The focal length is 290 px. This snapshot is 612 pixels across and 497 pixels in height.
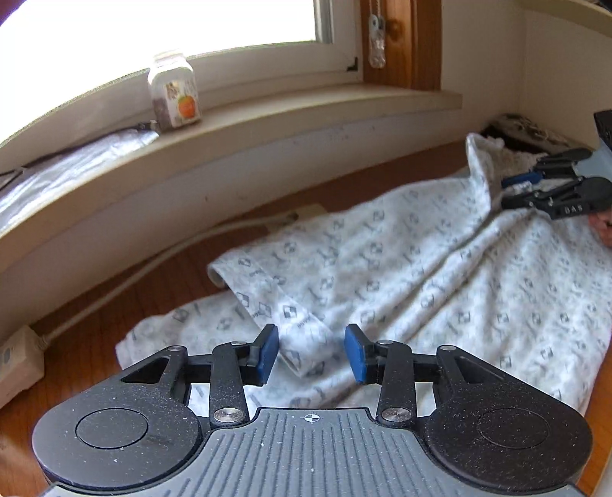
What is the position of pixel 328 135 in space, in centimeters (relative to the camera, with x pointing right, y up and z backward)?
(1.9, 15.2, -32.7)

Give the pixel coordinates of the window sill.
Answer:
(306, 111)

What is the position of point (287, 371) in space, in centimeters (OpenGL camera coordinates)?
(-1.5, -6.4, -15.7)

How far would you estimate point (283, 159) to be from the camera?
309 millimetres

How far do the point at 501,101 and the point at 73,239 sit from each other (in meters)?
0.909

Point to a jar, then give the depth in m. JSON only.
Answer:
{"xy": [174, 92], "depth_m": 0.210}

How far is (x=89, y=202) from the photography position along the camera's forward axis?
170mm

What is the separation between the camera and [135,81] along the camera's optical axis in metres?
0.234

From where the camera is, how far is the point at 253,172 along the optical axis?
295 mm

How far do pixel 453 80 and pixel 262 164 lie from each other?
1.425 feet

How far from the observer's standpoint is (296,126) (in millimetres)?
253

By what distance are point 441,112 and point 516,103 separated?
479mm

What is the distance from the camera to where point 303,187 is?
0.348 m

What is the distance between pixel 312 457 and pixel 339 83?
18.95 inches

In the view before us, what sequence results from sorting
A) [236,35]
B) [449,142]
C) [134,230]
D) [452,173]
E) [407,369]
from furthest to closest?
1. [449,142]
2. [452,173]
3. [236,35]
4. [134,230]
5. [407,369]

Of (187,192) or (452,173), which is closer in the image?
(187,192)

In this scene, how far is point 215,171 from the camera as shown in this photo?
269mm

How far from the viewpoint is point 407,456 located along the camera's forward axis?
1.78 inches

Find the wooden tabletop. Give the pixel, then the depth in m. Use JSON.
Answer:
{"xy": [100, 329], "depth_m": 0.195}

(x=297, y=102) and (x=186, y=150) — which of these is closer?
(x=186, y=150)
